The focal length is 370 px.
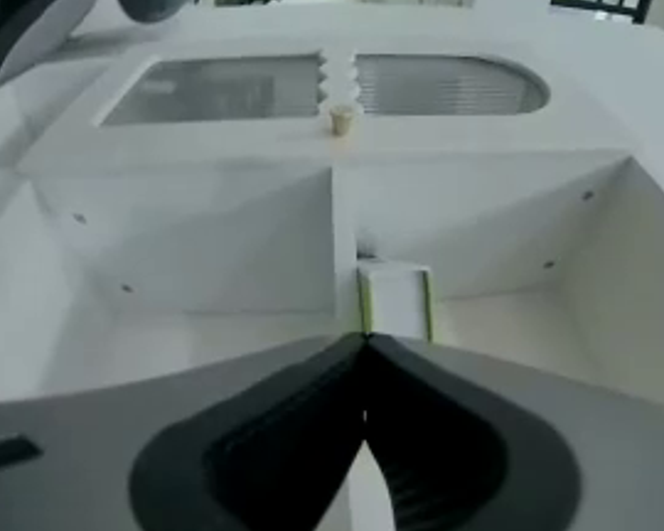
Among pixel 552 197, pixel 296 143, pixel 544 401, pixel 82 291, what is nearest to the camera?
pixel 544 401

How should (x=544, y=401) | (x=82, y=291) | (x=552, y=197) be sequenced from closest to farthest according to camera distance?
(x=544, y=401), (x=552, y=197), (x=82, y=291)

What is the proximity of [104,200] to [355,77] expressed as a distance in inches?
12.17

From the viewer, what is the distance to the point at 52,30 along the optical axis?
12.1cm

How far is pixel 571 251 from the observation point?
43.6 centimetres

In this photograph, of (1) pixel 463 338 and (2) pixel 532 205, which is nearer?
(2) pixel 532 205

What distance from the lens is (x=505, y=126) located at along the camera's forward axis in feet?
1.076

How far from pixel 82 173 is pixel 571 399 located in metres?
0.389

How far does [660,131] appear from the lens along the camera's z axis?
0.819 m

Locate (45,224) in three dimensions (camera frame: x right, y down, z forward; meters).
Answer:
(-0.303, -0.026, 0.349)

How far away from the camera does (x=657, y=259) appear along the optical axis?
0.995 ft

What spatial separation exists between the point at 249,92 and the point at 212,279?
22.2 centimetres

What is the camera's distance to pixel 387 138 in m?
0.316

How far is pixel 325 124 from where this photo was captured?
0.330m

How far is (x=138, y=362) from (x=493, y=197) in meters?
0.461

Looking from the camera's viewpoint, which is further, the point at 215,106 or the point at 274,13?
the point at 274,13

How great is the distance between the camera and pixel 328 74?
0.396 m

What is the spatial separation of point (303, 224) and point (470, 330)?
26.7 centimetres

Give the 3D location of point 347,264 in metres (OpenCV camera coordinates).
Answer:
(0.011, -0.001, 0.253)

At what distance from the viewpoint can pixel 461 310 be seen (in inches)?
19.46

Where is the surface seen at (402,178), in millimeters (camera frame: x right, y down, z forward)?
(63, -77, 324)

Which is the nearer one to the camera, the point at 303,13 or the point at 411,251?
the point at 411,251

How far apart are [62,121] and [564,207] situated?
576 mm
